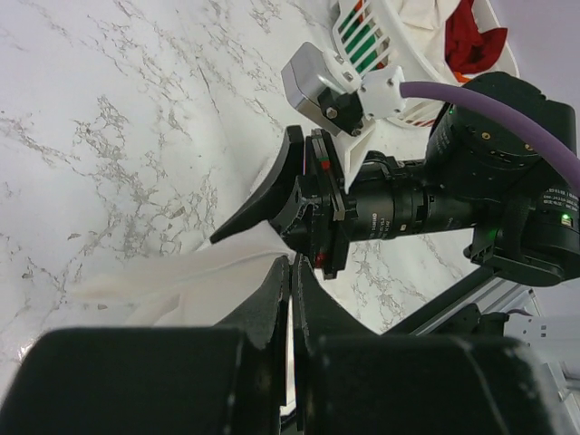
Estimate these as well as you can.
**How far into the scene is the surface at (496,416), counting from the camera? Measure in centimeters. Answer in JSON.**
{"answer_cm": 3}

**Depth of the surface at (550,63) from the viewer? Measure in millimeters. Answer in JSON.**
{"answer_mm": 672}

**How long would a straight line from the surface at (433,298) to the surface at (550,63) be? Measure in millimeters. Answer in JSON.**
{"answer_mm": 502}

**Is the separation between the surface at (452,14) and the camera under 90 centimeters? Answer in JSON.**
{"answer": true}

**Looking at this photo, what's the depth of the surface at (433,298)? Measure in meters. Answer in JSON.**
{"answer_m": 0.67}

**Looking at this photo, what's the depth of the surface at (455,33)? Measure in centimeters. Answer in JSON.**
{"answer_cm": 71}

